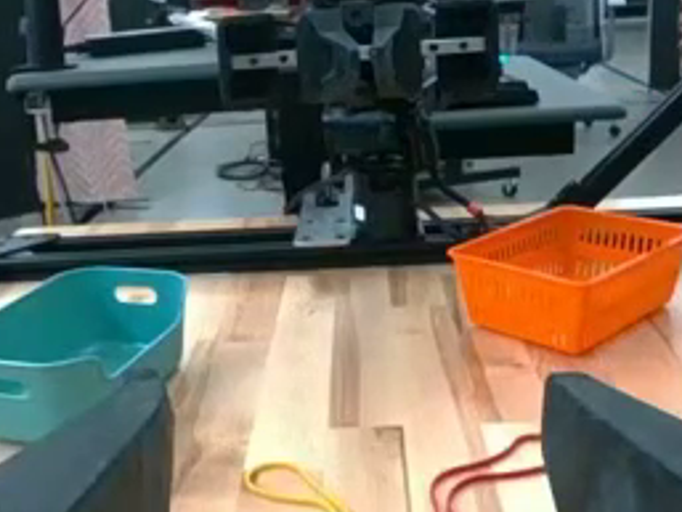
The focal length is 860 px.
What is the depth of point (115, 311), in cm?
62.5
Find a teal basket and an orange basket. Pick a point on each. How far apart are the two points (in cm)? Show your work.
Teal basket: pixel (91, 330), depth ≈ 62.3 cm
Orange basket: pixel (598, 290), depth ≈ 55.0 cm
Difference in the image plane ≈ 34.2 cm
Depth difference = 62.3 − 55.0 = 7.3 cm
Total distance = √(difference in the image plane² + depth difference²) = √(34.2² + 7.3²) = 35.0 cm
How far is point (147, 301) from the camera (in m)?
0.61
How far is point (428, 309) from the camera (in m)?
0.66
